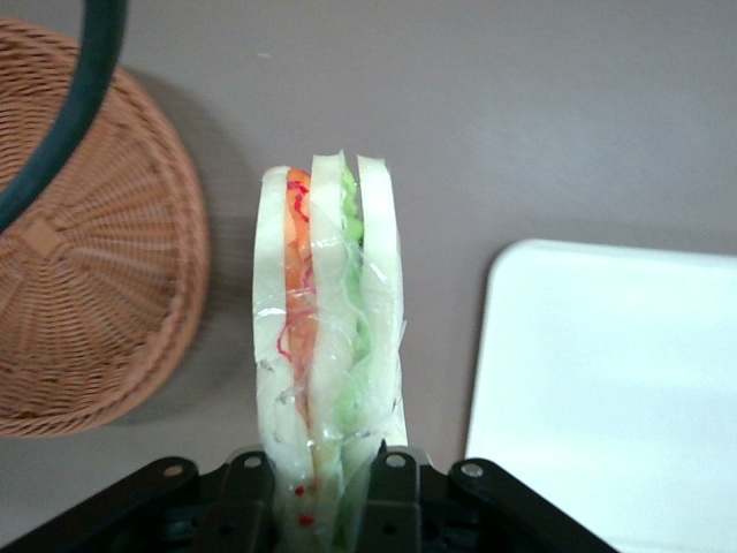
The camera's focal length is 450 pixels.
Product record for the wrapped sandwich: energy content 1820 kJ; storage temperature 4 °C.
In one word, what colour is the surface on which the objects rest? Grey
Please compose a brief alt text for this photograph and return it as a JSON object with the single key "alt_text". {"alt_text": "A black gripper at a plastic-wrapped sandwich, with a woven basket on the left and a pale tray-like object on the right."}
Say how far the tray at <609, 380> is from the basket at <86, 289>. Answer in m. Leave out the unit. 0.426
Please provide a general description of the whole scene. A sandwich in clear wrapping stands upright at the black jaws of a gripper, above a plain grey surface. To the left is a round woven brown basket with a dark green curved handle, and to the right is a pale, flat object with rounded corners.
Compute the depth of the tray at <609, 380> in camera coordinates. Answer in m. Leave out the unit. 0.359
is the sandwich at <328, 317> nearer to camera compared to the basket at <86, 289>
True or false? true
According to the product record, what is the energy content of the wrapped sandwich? The energy content of the wrapped sandwich is 1820 kJ.
